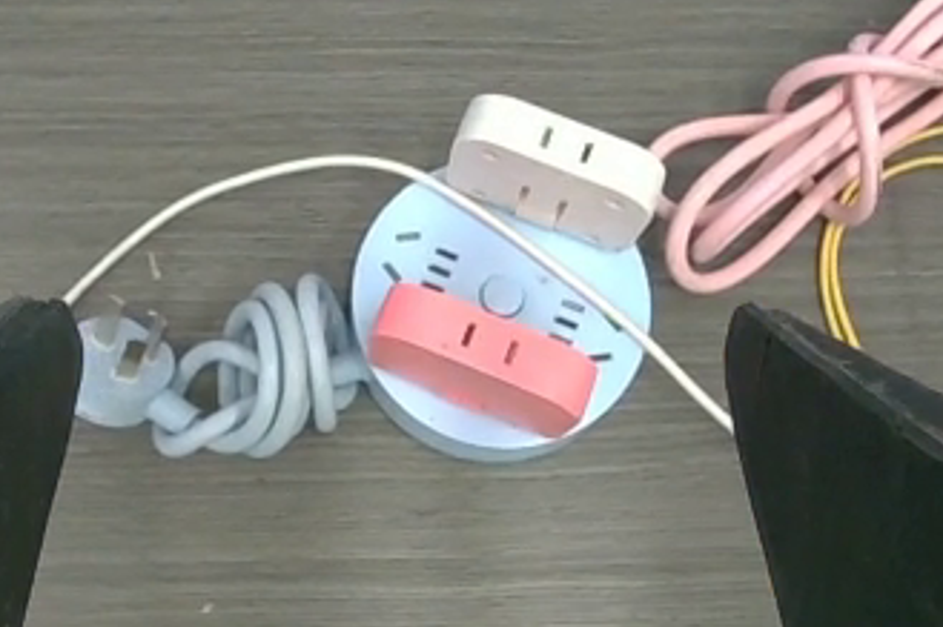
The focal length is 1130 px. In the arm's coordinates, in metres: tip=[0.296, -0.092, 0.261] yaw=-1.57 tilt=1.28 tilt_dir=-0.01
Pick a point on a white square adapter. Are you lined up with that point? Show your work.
White square adapter: at (534, 164)
Spot straight below the gripper: (383, 532)
Offset right in the image ≈ 0.042 m
Offset up in the image ≈ 0.096 m
Image right, in the arm's axes = (cos(yaw), sin(yaw)) = (cos(-1.57), sin(-1.57)) = (0.001, -1.000)
Image up, in the arm's axes = (-sin(yaw), cos(yaw)) = (1.000, 0.001)
Move = offset right · image right + offset up · image up = 0.042 · (0.001, -1.000) + 0.096 · (1.000, 0.001) = (0.096, -0.042) m
New position = tip + move = (0.296, -0.092) + (0.096, -0.042) = (0.392, -0.134) m
Length of the move = √(0.096² + (-0.042)²) = 0.105 m
Lined up (within 0.02 m)? 0.105 ≥ 0.02, so no
